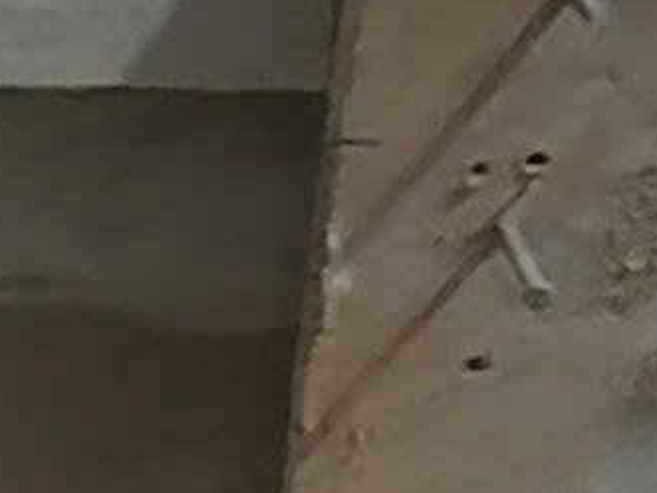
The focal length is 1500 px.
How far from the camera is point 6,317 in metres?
0.463

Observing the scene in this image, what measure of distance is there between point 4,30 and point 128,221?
0.090 metres

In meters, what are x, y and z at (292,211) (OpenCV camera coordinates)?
(-0.010, -0.010, 0.431)

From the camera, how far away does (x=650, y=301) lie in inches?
16.95

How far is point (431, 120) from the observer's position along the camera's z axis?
364mm

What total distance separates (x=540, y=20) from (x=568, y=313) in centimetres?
10.6

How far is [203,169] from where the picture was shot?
0.410 m

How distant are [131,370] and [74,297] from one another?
42mm

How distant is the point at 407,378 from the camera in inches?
17.35

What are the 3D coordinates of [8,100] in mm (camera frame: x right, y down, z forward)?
(-82, -37, 380)

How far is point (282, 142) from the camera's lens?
1.308 ft

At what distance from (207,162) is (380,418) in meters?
0.101

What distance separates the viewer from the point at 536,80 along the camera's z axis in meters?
0.360

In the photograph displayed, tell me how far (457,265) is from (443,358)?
4.3 cm

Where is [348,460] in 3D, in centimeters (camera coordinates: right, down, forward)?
(0.6, 6.6, 46.8)

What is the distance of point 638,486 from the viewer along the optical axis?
1.812ft

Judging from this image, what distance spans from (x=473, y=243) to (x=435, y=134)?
0.042 m

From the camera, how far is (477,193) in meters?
0.385
